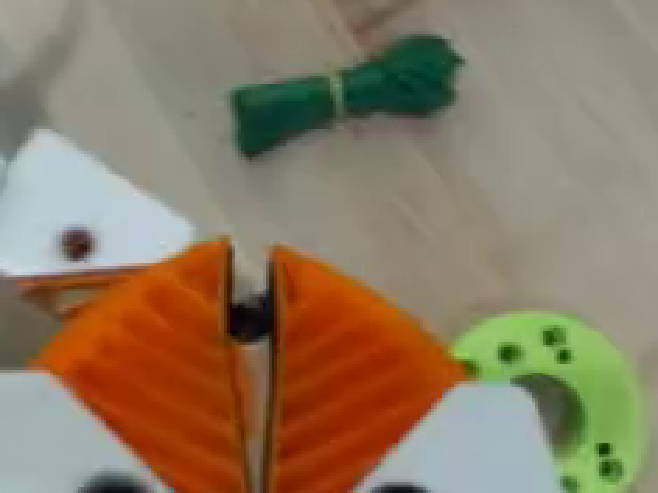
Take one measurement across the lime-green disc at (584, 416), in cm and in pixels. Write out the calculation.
True size ≈ 8.3 cm
Edge pixels: (508, 314), (634, 483)
Apparent size = √((634 − 508)² + (483 − 314)²) = 211 px
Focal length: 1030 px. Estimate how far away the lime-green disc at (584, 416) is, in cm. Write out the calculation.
Depth = focal length × true size ÷ apparent size = 1030 × 8.3 ÷ 211 = 40.5 cm
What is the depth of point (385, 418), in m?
0.156
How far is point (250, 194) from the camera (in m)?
0.451
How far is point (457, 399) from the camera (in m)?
0.159
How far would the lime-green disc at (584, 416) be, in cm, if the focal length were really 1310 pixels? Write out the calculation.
Depth = focal length × true size ÷ apparent size = 1310 × 8.3 ÷ 211 = 51.5 cm
